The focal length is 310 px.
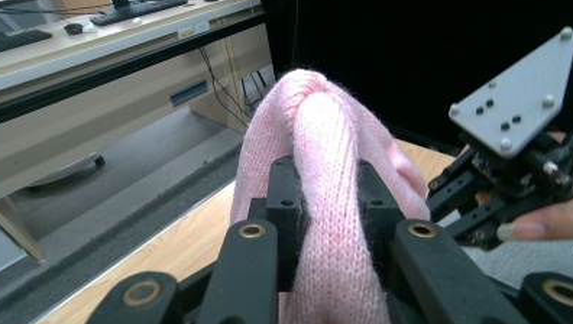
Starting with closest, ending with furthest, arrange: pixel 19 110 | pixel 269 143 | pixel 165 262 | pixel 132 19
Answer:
pixel 269 143 → pixel 165 262 → pixel 19 110 → pixel 132 19

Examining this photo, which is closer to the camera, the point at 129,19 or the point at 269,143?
the point at 269,143

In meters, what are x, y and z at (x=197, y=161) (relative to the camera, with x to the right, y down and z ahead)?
(-0.483, -0.004, 1.699)

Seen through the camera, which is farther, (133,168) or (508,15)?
(133,168)

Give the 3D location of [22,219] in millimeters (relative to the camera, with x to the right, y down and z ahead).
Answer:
(-1251, 271, 1466)

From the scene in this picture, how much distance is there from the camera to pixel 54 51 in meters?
1.064

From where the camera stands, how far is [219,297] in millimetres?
53

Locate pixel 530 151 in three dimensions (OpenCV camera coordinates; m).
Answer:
(0.148, -0.007, 0.189)

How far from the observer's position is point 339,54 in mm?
1519

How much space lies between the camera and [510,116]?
0.603 ft

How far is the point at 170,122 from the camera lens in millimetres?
2066

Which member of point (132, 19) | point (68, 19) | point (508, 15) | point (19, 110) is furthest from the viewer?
point (68, 19)

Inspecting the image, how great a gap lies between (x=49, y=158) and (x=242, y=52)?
102.3cm

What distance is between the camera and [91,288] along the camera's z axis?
47.3 cm

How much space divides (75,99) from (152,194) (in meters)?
0.542

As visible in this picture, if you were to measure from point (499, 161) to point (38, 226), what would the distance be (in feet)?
5.910

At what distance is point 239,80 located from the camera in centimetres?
176.0

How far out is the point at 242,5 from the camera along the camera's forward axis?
5.130 feet

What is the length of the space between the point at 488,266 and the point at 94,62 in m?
1.323

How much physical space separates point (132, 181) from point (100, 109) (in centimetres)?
46.8

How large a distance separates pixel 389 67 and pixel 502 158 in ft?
4.290

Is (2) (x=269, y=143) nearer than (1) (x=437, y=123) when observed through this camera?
Yes

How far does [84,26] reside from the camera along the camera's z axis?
1260 mm
